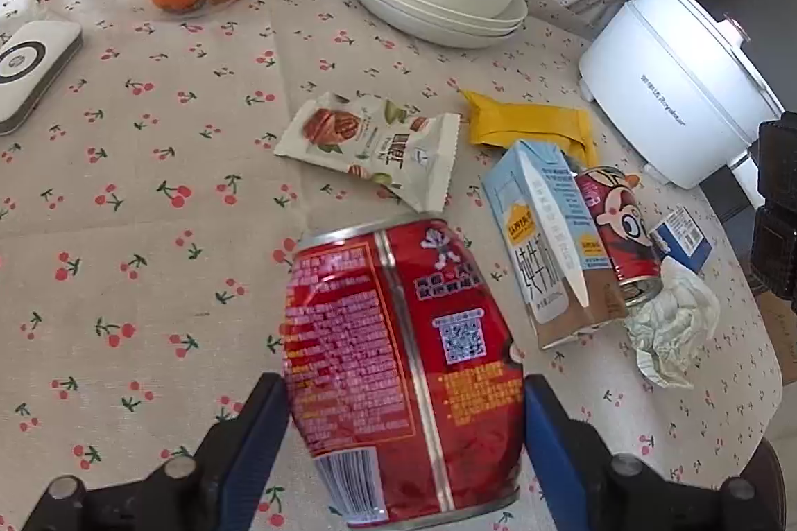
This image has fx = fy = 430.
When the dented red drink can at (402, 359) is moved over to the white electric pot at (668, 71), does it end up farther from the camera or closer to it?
Farther.

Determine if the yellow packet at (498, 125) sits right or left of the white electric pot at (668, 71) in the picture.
Left.

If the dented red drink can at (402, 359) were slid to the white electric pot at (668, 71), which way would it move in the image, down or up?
Up.

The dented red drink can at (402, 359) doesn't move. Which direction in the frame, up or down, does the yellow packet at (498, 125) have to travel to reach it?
Down.

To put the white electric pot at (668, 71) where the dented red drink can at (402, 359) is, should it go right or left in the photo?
Left.

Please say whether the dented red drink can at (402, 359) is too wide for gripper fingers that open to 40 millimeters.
Yes.

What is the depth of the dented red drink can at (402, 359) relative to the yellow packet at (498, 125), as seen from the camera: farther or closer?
Closer.

